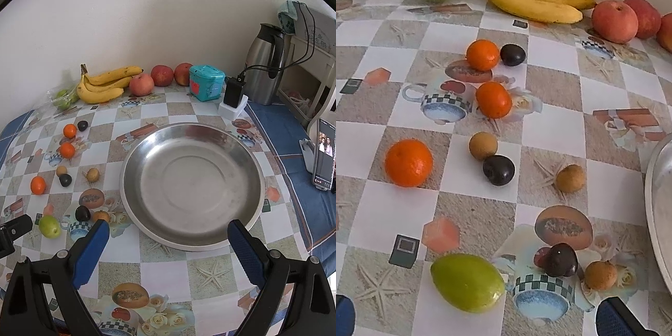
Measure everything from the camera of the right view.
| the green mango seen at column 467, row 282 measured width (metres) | 0.050 |
